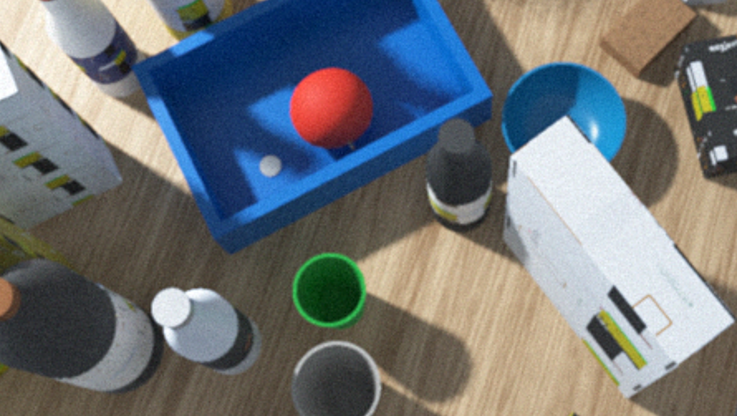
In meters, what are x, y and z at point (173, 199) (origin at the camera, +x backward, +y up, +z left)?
(-1.184, 0.009, 0.200)

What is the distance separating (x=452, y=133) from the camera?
3.057 feet

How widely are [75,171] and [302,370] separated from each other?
298 millimetres

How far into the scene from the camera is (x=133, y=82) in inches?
47.12

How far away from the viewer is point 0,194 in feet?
3.556

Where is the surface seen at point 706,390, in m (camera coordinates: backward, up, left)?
(-1.090, -0.173, -0.321)

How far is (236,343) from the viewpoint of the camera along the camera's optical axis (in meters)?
1.036

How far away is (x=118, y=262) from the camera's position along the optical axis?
1.173 meters

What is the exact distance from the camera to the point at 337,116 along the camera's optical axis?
43.52 inches

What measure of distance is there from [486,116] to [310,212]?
0.203 metres

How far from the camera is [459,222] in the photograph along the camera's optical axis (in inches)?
43.48

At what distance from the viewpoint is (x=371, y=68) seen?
3.919 feet

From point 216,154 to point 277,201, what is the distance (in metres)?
0.127

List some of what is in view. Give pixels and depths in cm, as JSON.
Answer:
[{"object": "bottle", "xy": [459, 178], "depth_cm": 98.7}]
